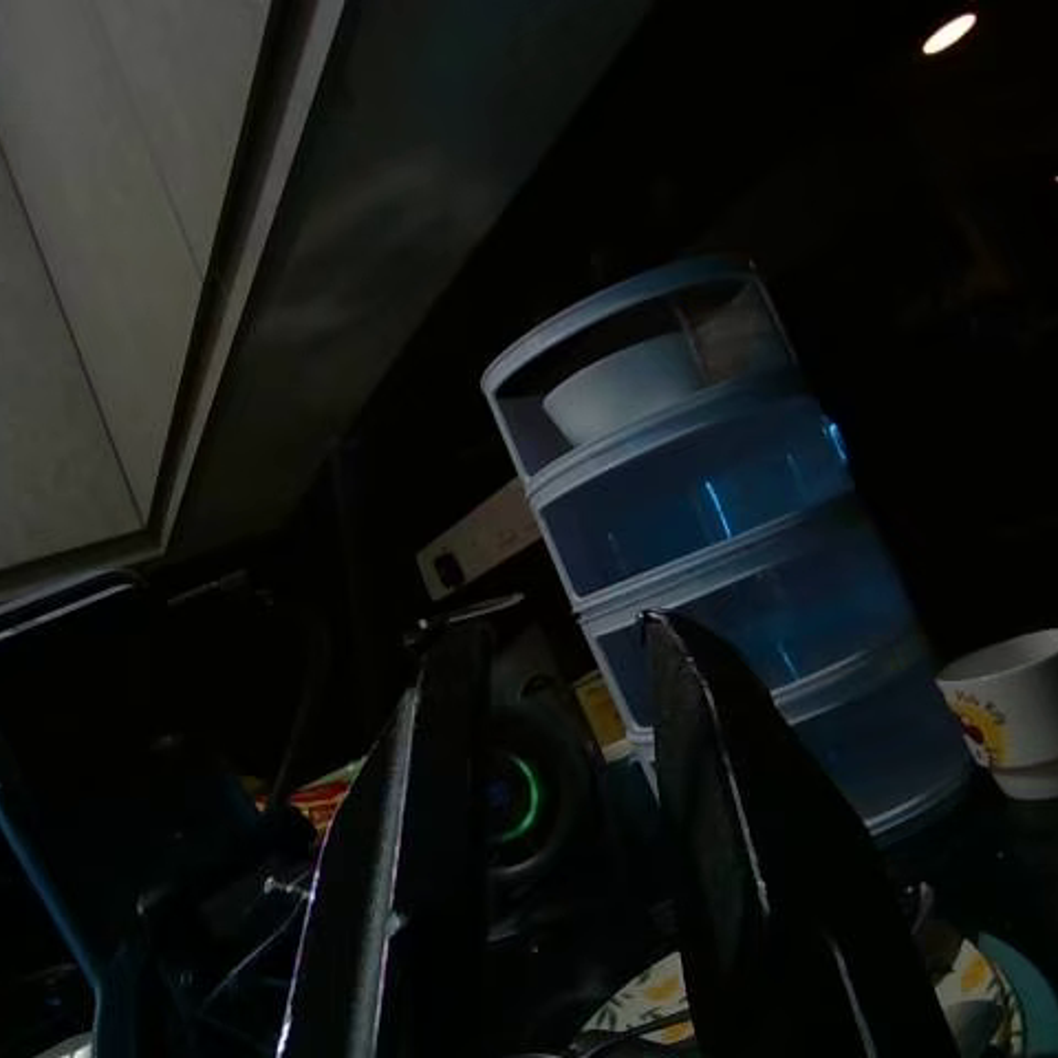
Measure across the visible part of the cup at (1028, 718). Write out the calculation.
Physical size ≈ 9.8 cm
Endpoints: (1002, 641), (1055, 798)
Size in the image = √((1055 − 1002)² + (798 − 641)²) = 166 px
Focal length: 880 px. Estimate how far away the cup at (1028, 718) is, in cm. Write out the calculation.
Depth = focal length × physical size ÷ size in the image = 880 × 9.8 ÷ 166 = 52.0 cm
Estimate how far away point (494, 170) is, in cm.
77.1
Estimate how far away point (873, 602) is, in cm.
58.9
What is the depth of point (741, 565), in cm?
56.5
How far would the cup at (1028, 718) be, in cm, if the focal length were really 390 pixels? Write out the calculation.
Depth = focal length × physical size ÷ size in the image = 390 × 9.8 ÷ 166 = 23.0 cm
